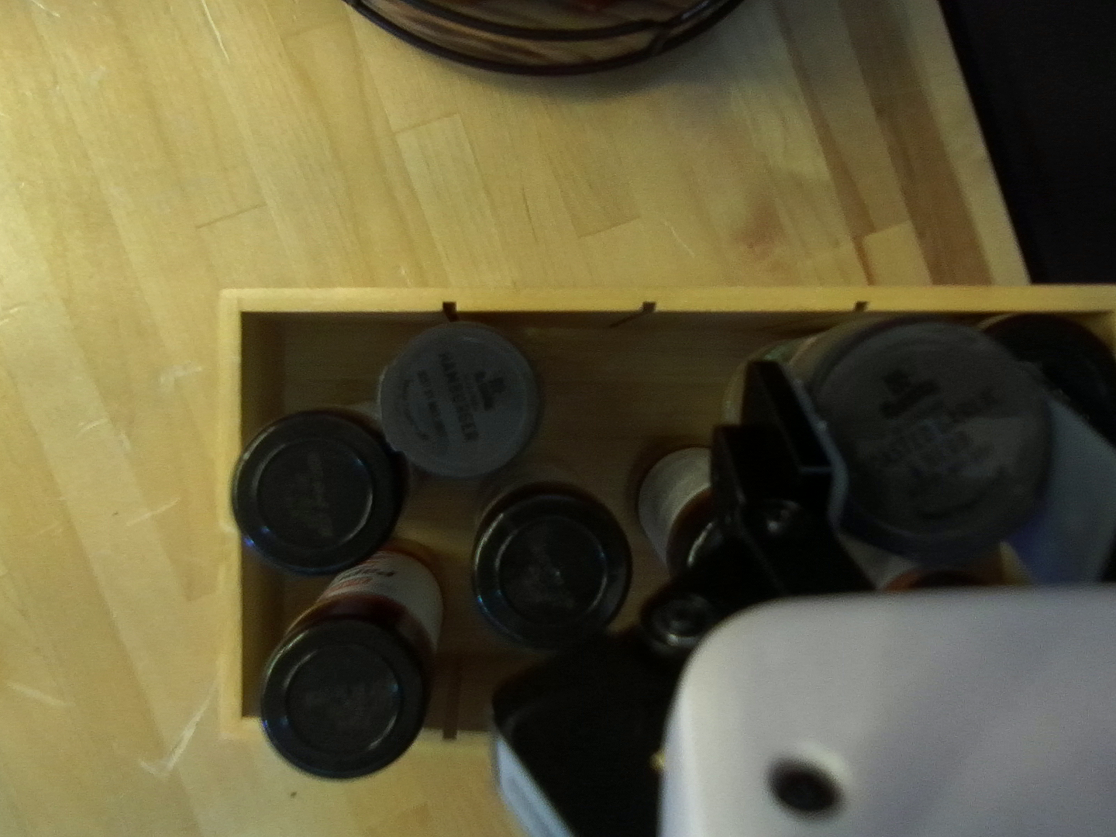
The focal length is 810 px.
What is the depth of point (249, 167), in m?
0.320
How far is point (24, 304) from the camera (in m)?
0.311
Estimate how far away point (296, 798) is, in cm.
32.8
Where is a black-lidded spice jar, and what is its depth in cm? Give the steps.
Location: (349, 669)
Edges: (279, 646), (431, 670)
Size in pixels = √((431 − 279)² + (670 − 646)²) = 154 px
True size ≈ 4.0 cm
Distance = focal length × true size ÷ size in pixels = 810 × 4.0 ÷ 154 = 21.0 cm
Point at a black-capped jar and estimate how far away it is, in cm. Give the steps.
Location: (323, 475)
Edges: (232, 491), (405, 491)
Size in pixels = 405 − 232 = 173 px
True size ≈ 4.3 cm
Distance = focal length × true size ÷ size in pixels = 810 × 4.3 ÷ 173 = 20.1 cm
